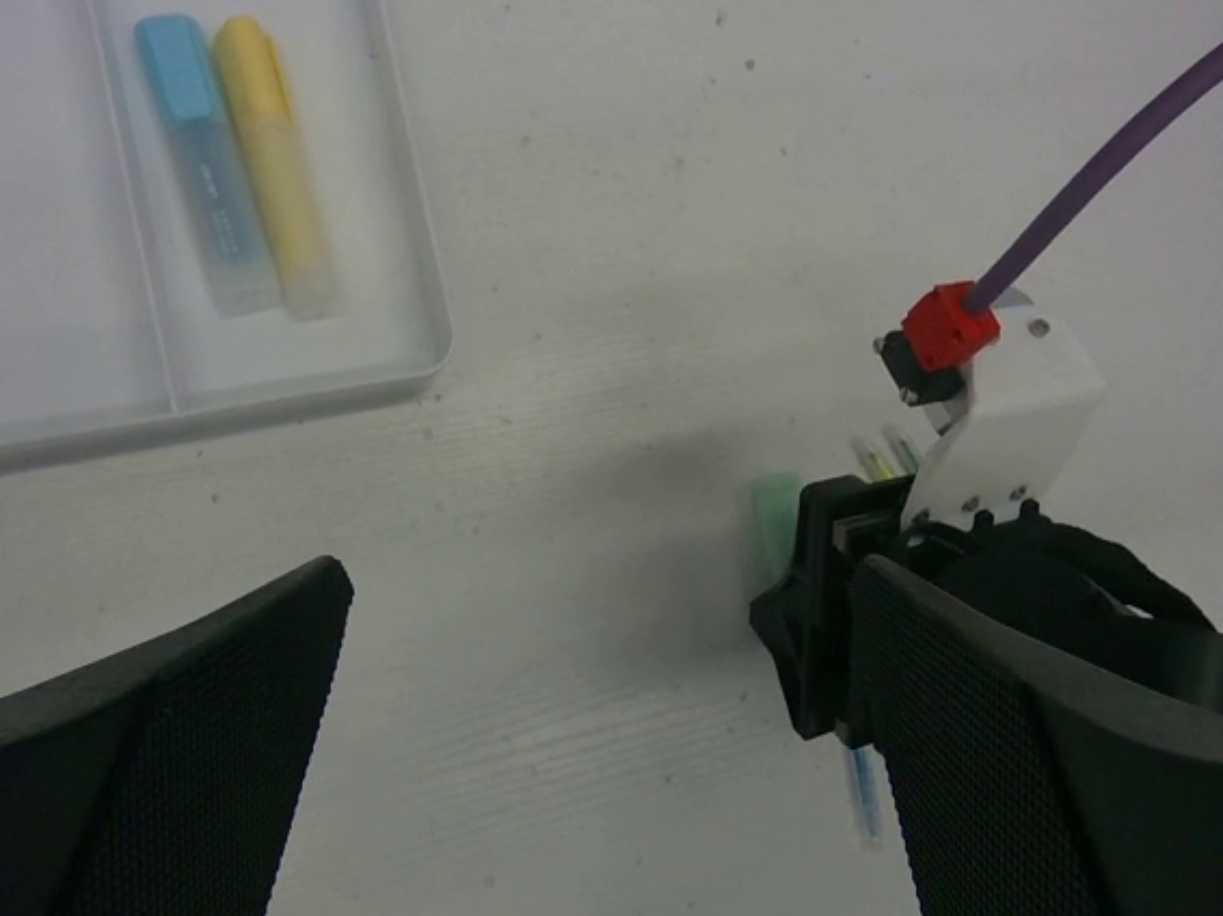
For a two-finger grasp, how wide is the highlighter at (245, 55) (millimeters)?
22
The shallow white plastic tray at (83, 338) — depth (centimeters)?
31
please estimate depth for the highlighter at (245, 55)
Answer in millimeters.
328
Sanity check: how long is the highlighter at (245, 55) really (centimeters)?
12
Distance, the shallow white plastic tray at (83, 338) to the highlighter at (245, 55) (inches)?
5
